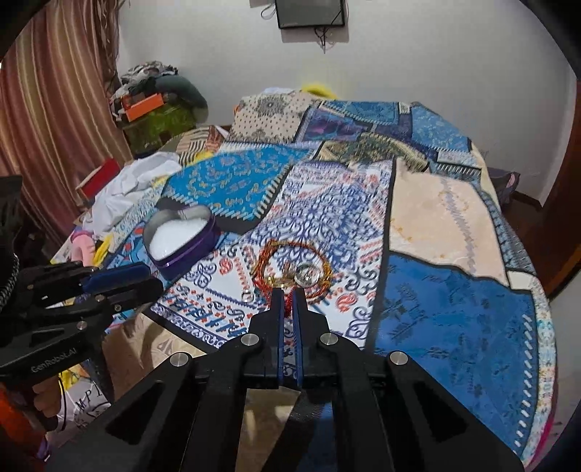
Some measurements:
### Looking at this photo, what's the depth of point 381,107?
About 65.3 centimetres

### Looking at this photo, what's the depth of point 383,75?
About 99.4 centimetres

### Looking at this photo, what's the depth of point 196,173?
About 37.4 centimetres

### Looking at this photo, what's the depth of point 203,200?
About 34.2 centimetres

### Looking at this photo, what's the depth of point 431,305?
About 14.3 centimetres

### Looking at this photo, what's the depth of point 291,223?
About 21.7 centimetres

